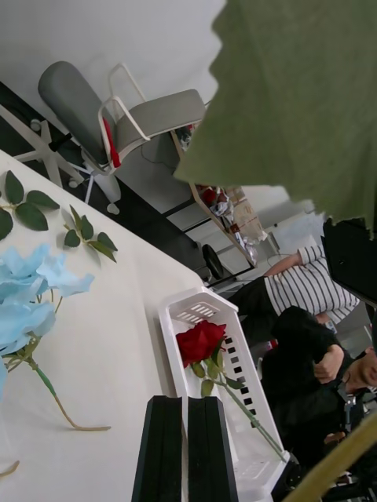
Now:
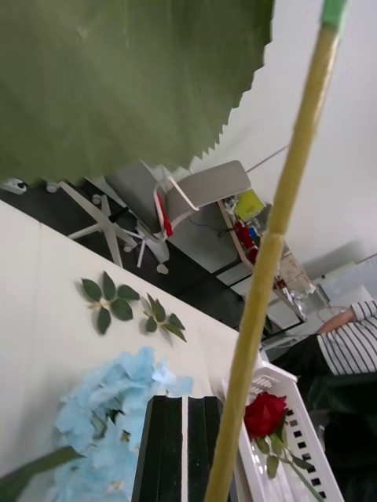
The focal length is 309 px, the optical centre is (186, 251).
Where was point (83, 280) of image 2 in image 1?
out of view
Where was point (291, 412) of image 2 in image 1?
[230, 340]
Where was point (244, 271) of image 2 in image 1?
[199, 215]
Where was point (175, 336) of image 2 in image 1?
[104, 256]
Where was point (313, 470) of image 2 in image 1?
[247, 391]
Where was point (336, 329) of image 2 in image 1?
[282, 271]
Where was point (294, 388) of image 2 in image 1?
[235, 317]
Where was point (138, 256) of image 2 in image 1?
[86, 194]
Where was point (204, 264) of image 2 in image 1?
[159, 208]
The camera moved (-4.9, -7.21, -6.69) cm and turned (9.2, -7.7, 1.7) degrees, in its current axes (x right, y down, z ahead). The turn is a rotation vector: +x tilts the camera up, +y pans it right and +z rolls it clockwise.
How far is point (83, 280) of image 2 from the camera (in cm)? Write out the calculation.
In image 1: out of view, so can't triangulate
Depth ≈ 47.3 cm
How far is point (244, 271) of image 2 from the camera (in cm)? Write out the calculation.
In image 1: (199, 215)
Lens distortion: small
With the camera's turn undone = (199, 215) rotated by (-9.2, 7.7, -1.7) degrees = (241, 264)
Parallax in y = 264 - 271 = -7 px, too small to triangulate
Depth ≈ 365.0 cm
